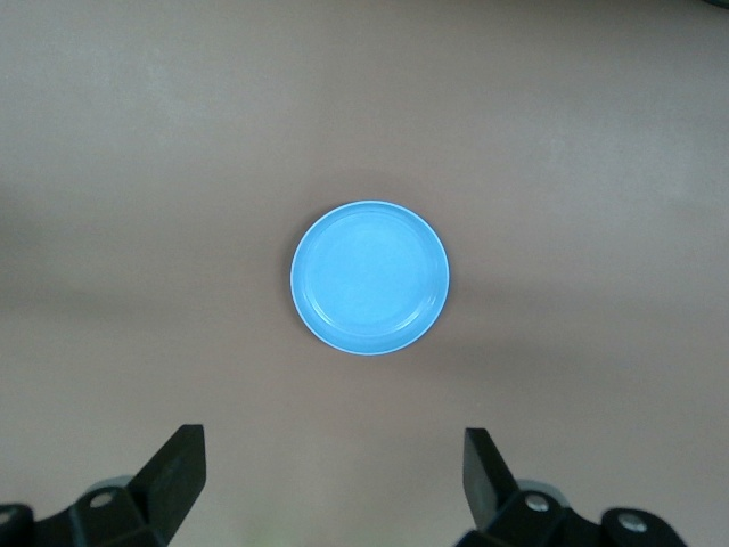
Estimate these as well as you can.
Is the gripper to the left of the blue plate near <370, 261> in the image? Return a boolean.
true
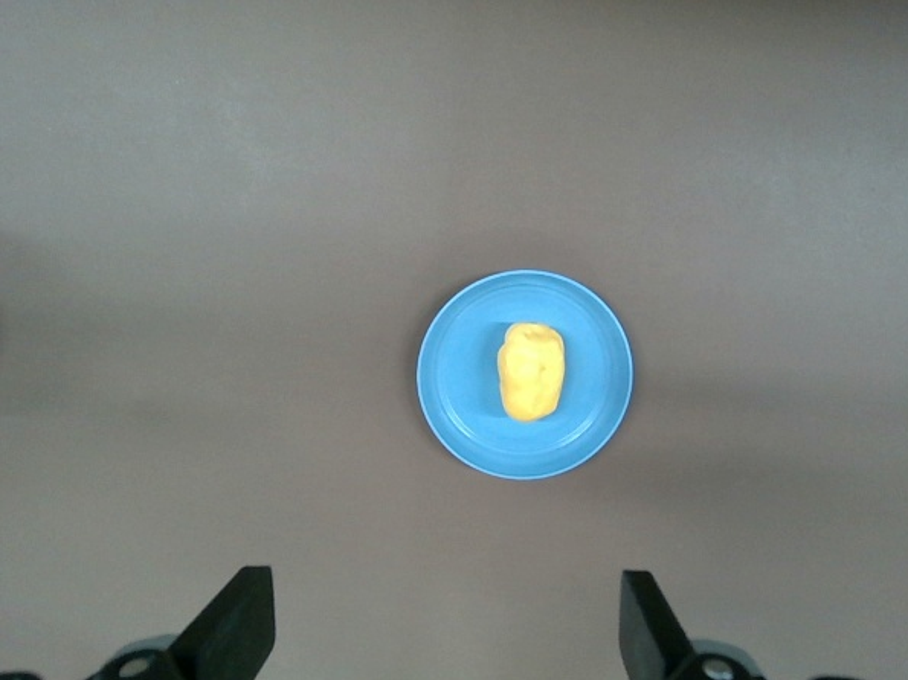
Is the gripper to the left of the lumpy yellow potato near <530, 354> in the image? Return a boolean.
true
